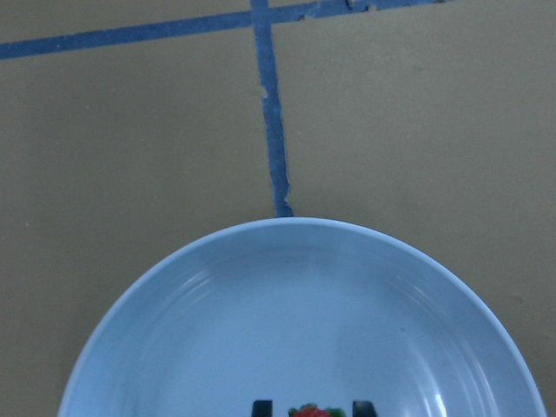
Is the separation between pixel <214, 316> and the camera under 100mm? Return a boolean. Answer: False
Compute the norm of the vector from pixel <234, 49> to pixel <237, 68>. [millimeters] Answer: 11
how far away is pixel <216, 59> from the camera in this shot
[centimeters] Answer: 21.4
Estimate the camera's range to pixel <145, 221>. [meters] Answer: 0.202
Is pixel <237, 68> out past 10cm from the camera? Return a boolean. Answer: True
